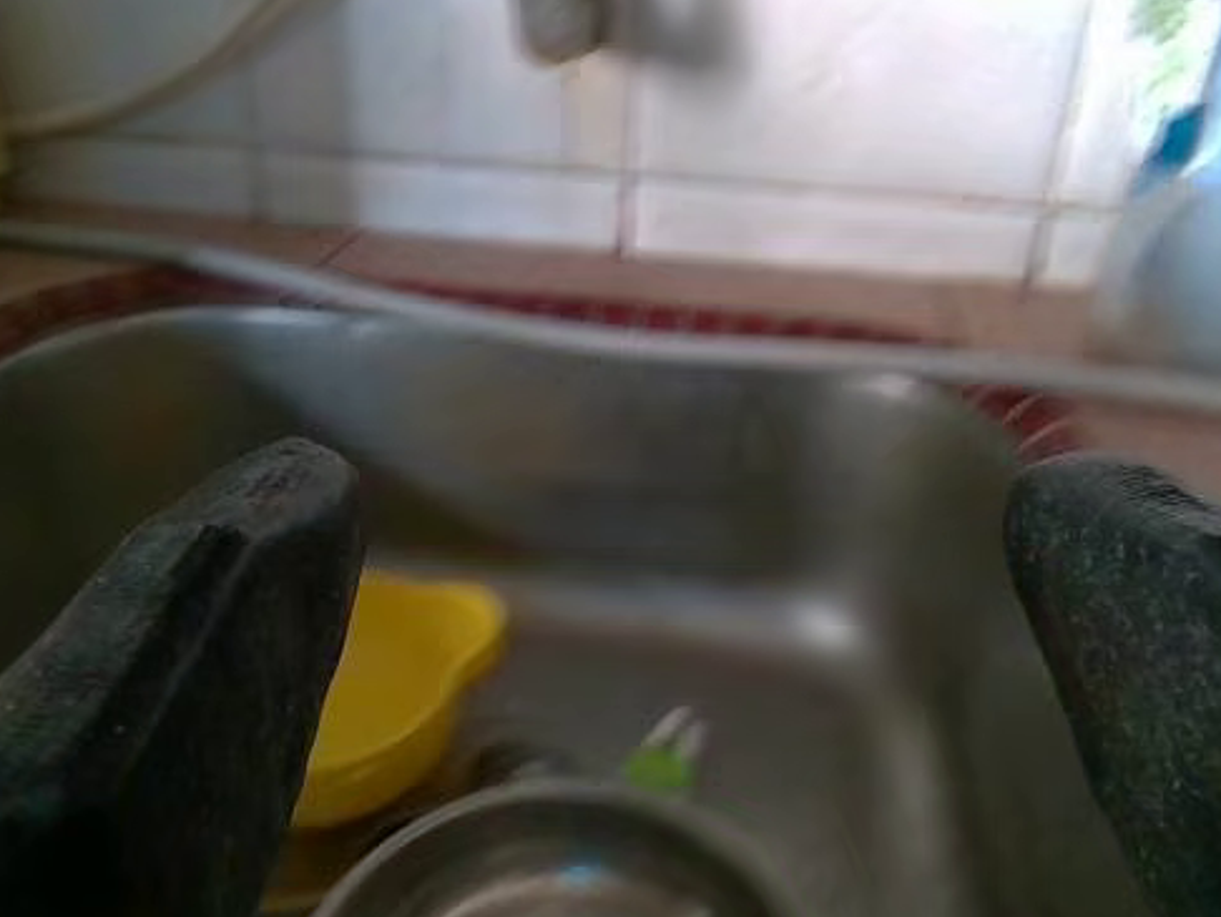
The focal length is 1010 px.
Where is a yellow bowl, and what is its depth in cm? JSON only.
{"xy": [425, 639], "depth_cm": 41.6}
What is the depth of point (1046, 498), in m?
0.095
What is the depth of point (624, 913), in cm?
34.4
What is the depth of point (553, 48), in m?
0.392
